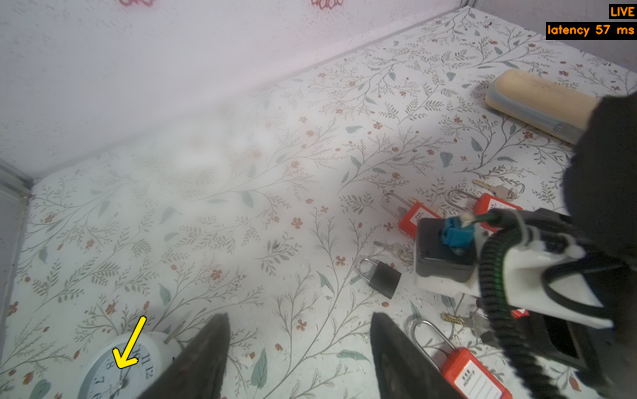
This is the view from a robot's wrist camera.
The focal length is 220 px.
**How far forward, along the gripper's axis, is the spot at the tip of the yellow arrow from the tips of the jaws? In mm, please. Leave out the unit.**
69

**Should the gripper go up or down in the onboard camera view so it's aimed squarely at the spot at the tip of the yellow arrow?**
down

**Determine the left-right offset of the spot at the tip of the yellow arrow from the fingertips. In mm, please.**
176 left

